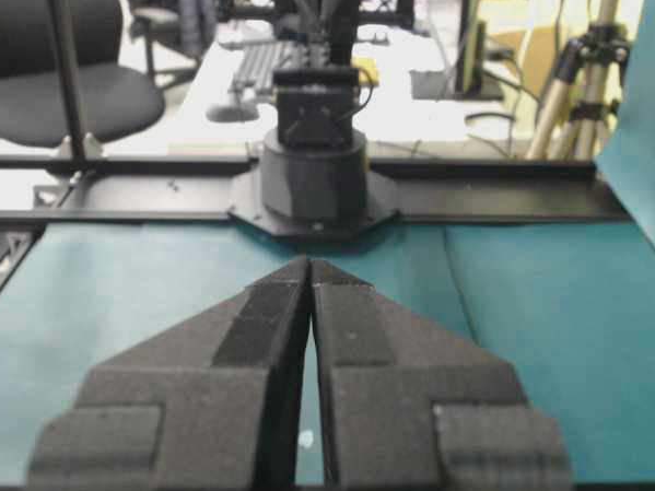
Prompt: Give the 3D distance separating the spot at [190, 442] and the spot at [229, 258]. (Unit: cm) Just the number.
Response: 63.0

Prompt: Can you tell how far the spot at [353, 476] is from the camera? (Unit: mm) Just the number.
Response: 78

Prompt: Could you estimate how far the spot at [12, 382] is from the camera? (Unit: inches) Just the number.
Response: 21.0

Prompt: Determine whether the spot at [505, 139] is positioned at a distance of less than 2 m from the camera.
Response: yes

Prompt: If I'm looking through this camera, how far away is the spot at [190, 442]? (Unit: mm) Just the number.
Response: 78

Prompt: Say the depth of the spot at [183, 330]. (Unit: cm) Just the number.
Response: 10.4

